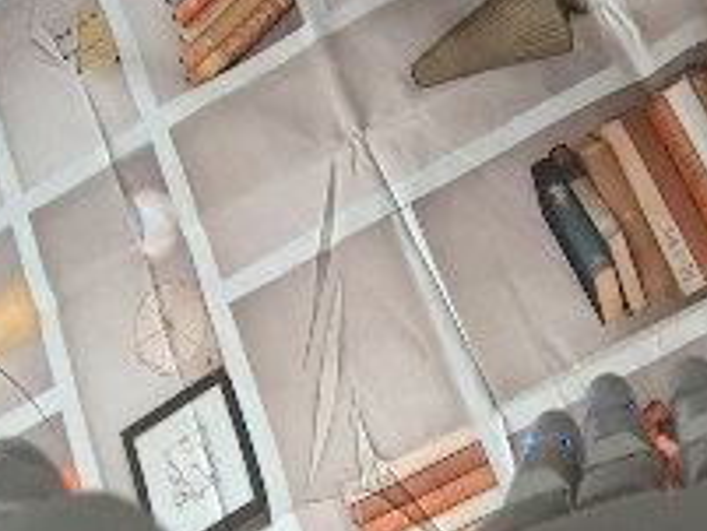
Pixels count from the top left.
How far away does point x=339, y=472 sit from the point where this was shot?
Approx. 0.559 m
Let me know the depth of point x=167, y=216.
Approx. 0.670 m
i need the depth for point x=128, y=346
Approx. 0.657 m
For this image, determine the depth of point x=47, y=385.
Approx. 0.681 m
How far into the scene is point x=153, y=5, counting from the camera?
Approx. 0.727 m
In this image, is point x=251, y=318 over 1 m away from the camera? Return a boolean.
False
